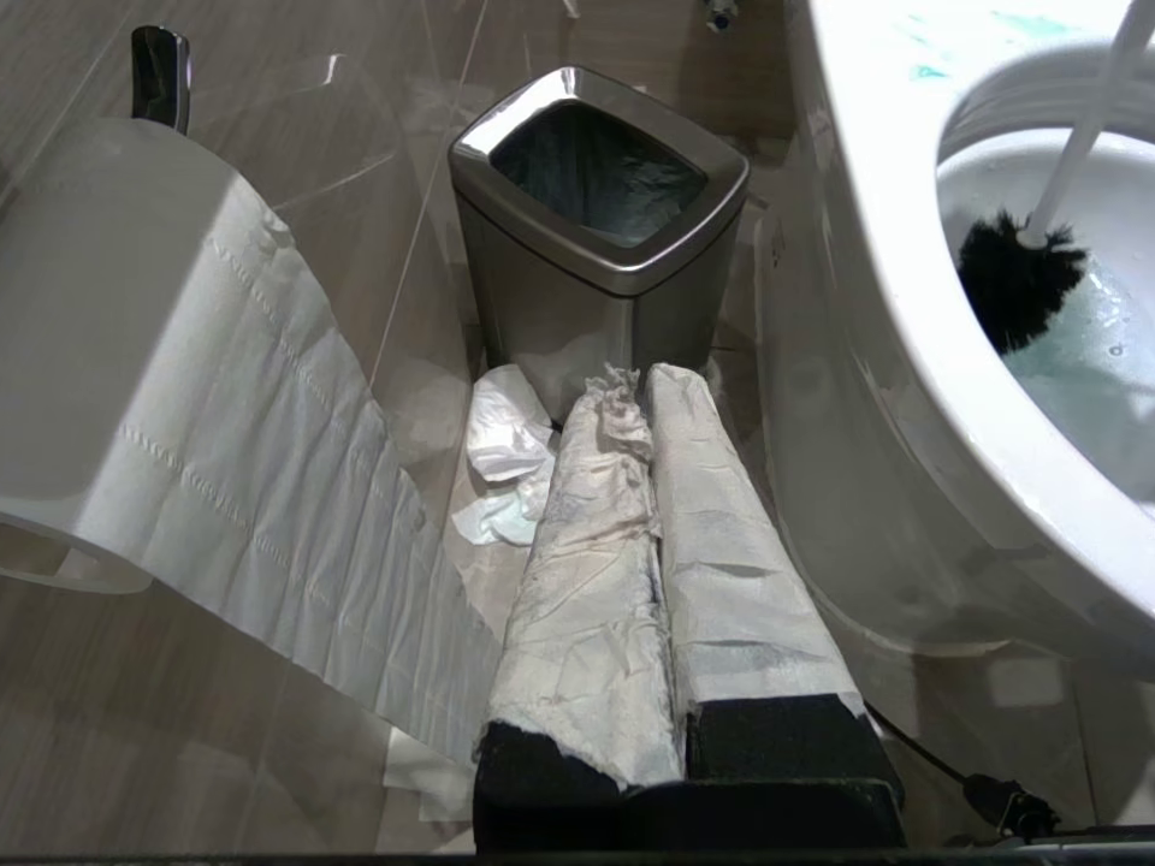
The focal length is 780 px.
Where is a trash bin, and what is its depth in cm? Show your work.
Location: (596, 182)
Endpoints: (578, 68), (638, 368)
Size in the image = √((638 − 578)² + (368 − 68)²) = 306 px
Physical size ≈ 28.7 cm
Depth = focal length × physical size ÷ size in the image = 780 × 28.7 ÷ 306 = 73.2 cm
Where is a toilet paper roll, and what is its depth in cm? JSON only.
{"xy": [131, 410], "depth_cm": 17.6}
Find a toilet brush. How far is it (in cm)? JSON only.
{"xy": [1019, 260], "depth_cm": 60.4}
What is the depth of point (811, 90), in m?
0.529
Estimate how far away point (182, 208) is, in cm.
19.7
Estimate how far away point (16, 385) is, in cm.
16.7
